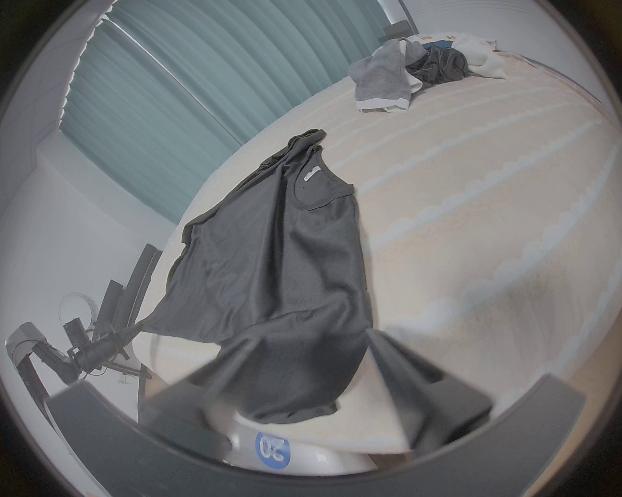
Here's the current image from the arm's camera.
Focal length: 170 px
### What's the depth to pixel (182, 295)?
Around 315 mm

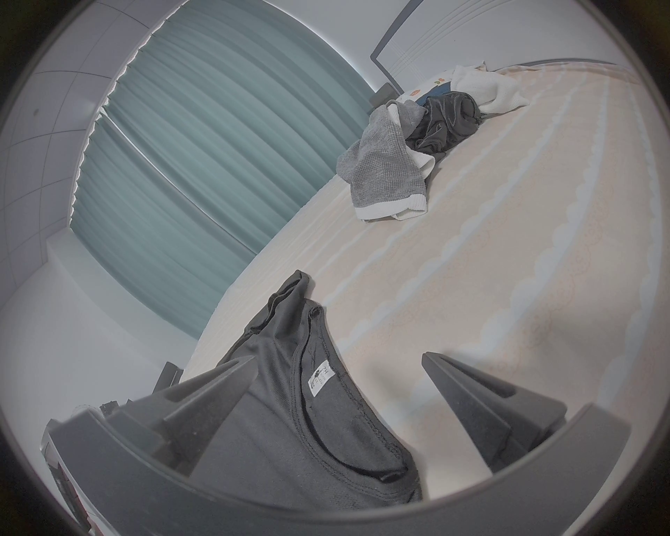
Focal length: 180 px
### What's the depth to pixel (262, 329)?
Around 293 mm

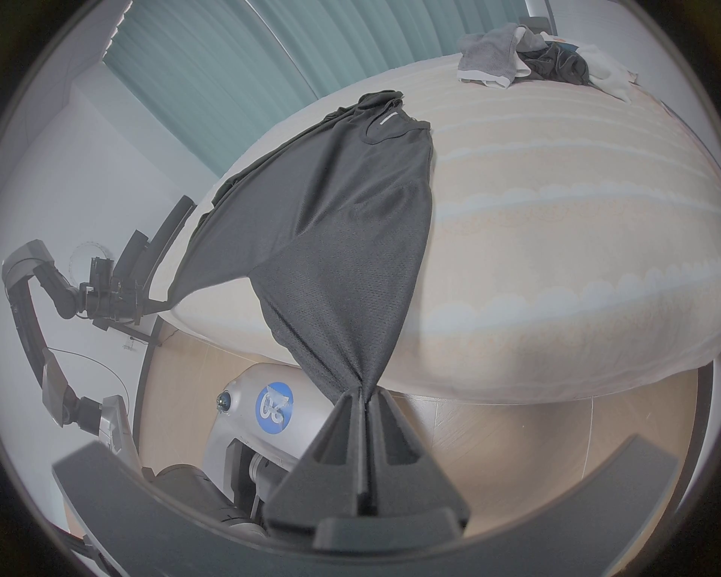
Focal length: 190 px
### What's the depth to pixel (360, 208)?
Around 151 mm

